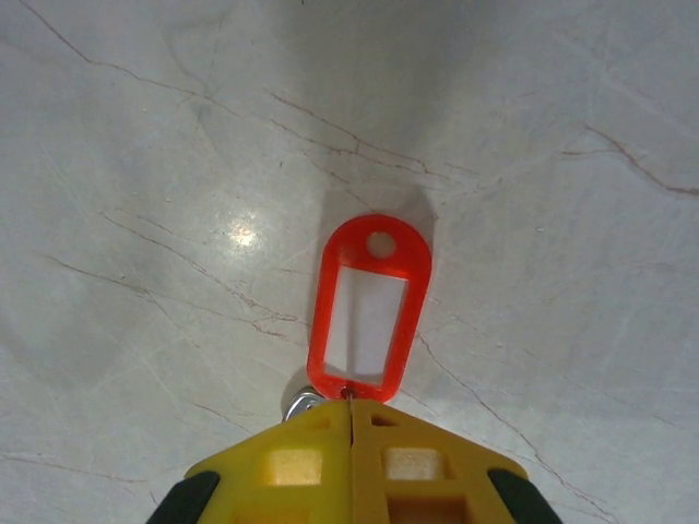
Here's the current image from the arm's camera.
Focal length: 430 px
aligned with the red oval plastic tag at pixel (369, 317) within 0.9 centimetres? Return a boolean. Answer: False
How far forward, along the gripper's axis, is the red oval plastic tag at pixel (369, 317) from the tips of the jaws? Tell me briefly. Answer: About 1.1 centimetres along the axis.
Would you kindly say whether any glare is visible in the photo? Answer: Yes, a small bright reflection left of centre.
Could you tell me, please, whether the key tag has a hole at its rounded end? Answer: Yes, it does.
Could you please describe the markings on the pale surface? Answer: The surface has thin, reddish-brown, branching vein-like lines.
